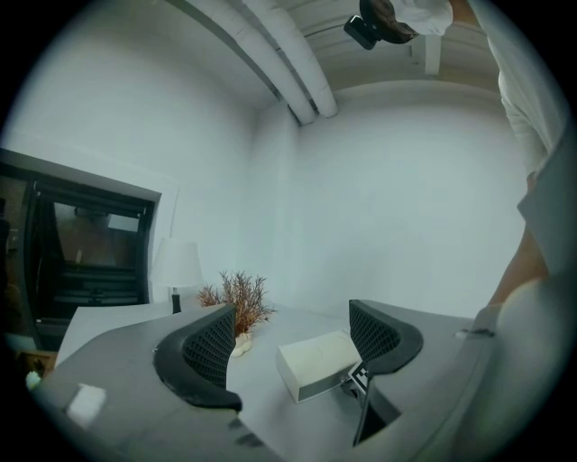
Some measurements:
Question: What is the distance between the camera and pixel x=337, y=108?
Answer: 37.3 in, roughly.

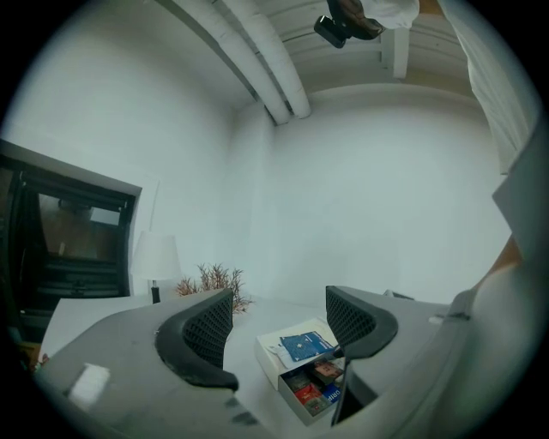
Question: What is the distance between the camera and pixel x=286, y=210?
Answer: 39.7 in, roughly.

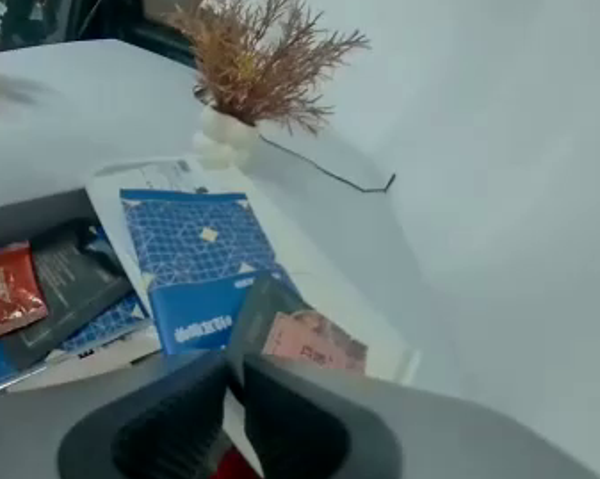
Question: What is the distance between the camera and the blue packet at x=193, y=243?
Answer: 5.9 in, roughly.

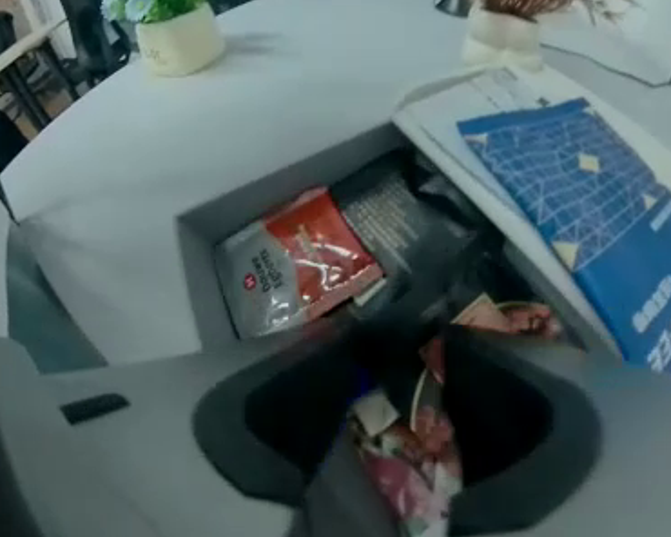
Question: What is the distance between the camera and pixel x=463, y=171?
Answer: 4.1 in, roughly.

